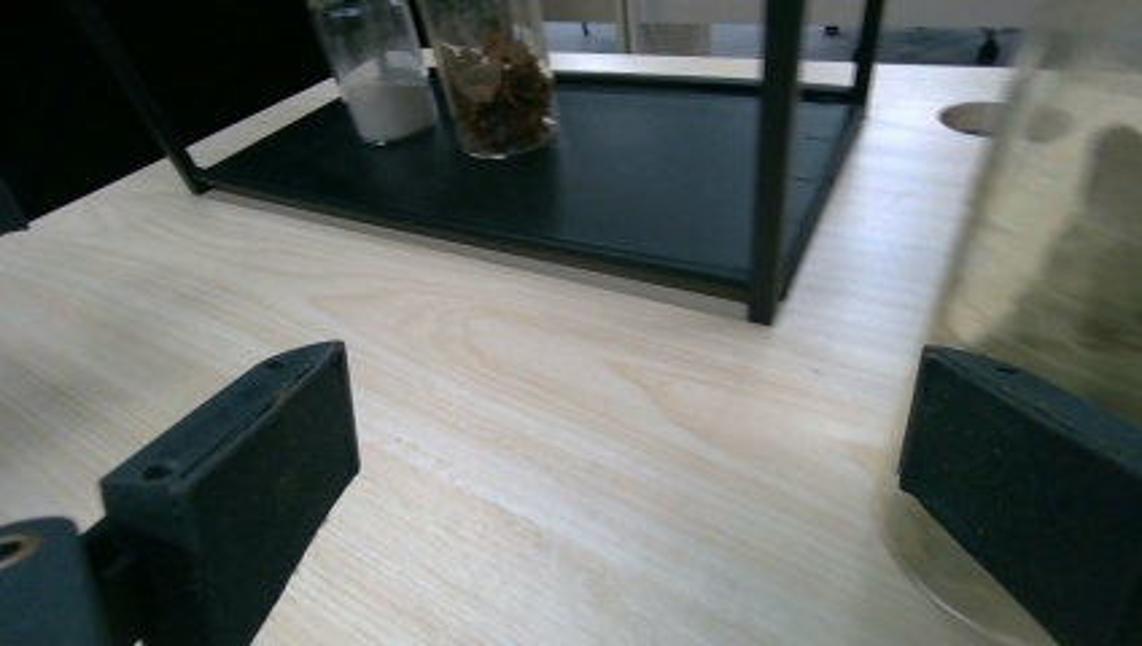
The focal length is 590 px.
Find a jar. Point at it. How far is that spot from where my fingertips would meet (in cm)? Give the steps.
Where the fingertips would meet: pixel (616, 357), depth ~ 11.2 cm
Jar: pixel (486, 33), depth ~ 31.0 cm
Ahead = object depth - fingertip depth = 31.0 - 11.2 = 19.8 cm
Right of the fingertips ~ -5.4 cm
Down from the fingertips ~ -16.1 cm
Distance = sqrt(ahead**2 + right**2 + down**2) = sqrt(19.8**2 + (-5.4)**2 + (-16.1)**2) = 26.1 cm
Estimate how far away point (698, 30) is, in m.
1.941
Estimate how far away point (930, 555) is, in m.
0.141
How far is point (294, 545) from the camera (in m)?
0.074
